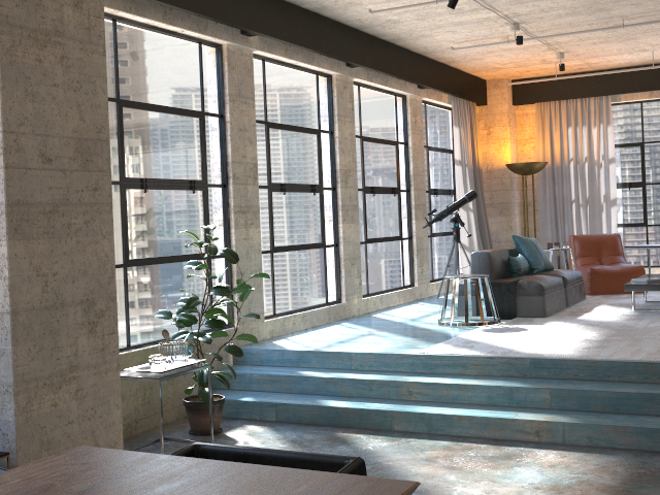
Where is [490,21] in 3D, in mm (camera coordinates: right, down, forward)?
(1761, -2495, 10153)

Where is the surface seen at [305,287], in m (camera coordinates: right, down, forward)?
(-0.25, 0.41, 9.48)

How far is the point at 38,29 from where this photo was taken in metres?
5.18

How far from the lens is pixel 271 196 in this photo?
8.87 metres

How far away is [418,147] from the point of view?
12341 millimetres

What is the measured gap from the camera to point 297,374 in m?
7.40

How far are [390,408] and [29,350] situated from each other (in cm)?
274

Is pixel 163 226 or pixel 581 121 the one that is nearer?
pixel 163 226

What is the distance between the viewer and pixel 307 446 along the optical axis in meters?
6.29

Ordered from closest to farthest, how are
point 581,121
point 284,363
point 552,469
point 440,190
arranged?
point 552,469, point 284,363, point 440,190, point 581,121

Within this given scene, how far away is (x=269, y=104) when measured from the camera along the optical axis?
8.89 m

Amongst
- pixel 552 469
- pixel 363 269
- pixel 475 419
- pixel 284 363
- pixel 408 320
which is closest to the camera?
pixel 552 469

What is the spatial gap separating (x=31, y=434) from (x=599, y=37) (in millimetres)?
8929

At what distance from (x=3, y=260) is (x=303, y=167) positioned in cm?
489

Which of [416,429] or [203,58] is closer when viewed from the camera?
[416,429]

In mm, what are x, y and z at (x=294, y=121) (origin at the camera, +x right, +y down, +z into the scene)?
(-367, -1296, 9348)

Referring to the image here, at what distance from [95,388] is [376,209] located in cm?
613

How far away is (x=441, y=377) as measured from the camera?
704 centimetres

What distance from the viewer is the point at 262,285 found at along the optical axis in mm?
8547

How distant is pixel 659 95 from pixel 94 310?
1079 centimetres

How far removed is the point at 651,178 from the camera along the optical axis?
14.1 metres

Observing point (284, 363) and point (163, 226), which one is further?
point (284, 363)

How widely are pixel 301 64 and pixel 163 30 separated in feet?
7.51
